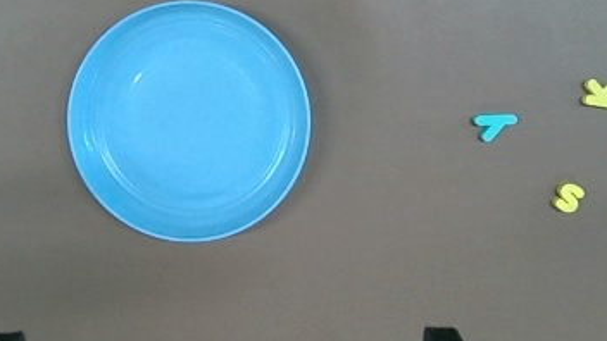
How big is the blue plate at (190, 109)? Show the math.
Real size: about 19.8 cm
Opposite edges: (68, 120), (309, 120)
Size in pixels = 309 - 68 = 241 px
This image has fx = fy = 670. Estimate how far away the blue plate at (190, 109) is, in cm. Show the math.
Depth = focal length * real size / size in pixels = 670 * 19.8 / 241 = 55.0 cm
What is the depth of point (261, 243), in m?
0.57
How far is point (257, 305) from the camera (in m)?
0.58
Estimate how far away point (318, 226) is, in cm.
57.2
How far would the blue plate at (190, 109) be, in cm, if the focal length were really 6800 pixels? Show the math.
Depth = focal length * real size / size in pixels = 6800 * 19.8 / 241 = 558.7 cm
